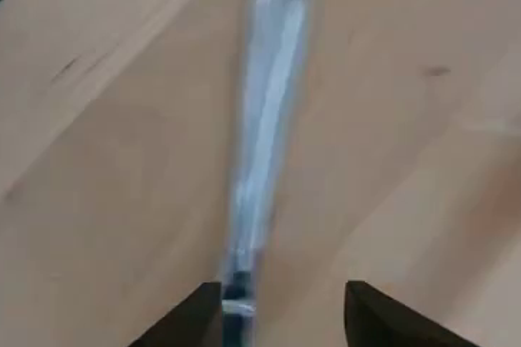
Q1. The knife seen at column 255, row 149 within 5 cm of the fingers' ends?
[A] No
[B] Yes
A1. [A] No

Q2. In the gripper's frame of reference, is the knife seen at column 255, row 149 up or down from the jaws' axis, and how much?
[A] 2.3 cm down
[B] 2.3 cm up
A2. [B] 2.3 cm up

